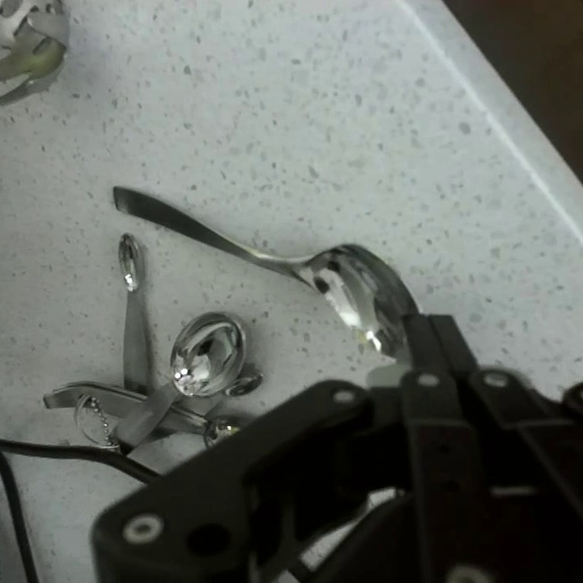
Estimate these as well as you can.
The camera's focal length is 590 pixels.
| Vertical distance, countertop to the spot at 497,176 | 0.0 cm. |
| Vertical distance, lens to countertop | 17.4 cm. |
